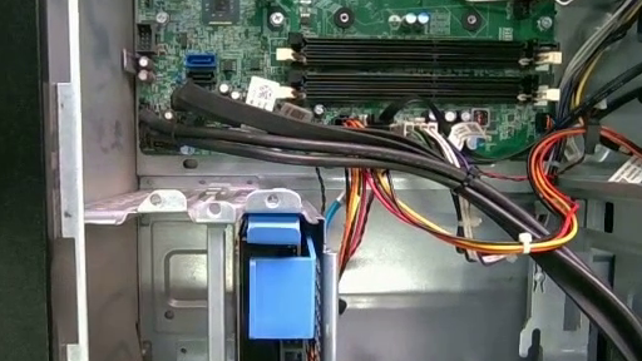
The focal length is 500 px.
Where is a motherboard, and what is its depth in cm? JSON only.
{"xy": [307, 5], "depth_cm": 28.6}
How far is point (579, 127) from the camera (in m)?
0.261
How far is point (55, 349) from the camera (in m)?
0.142
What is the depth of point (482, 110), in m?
0.288
